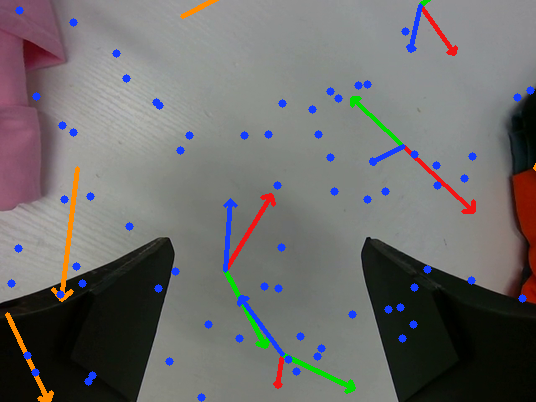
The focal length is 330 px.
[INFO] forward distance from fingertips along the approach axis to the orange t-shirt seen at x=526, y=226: 0.098 m
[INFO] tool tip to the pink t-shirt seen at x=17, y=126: 0.149 m
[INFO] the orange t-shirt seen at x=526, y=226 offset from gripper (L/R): 0.240 m to the right
